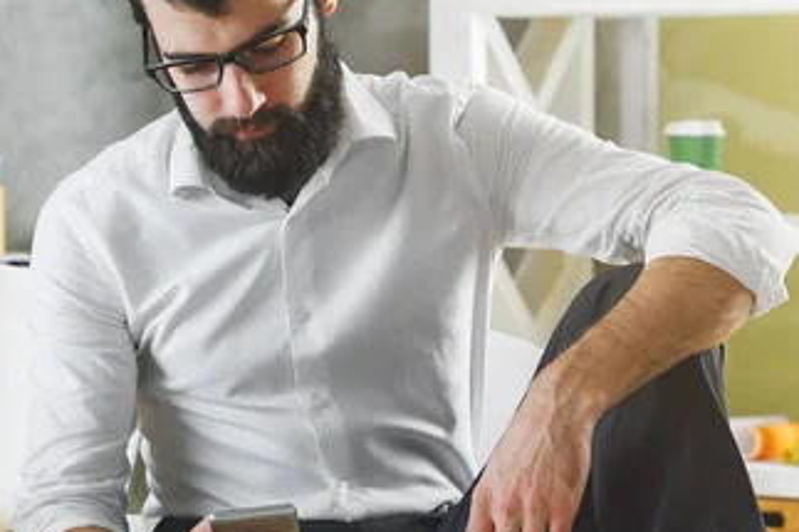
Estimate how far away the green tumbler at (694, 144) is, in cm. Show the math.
Edge pixels: (664, 136), (725, 136)
Real size ~ 10.3 cm
Size in the image = 725 - 664 = 61 px
Focal length ~ 1920 px
Distance from the camera = focal length * real size / size in the image = 1920 * 10.3 / 61 = 324.2 cm
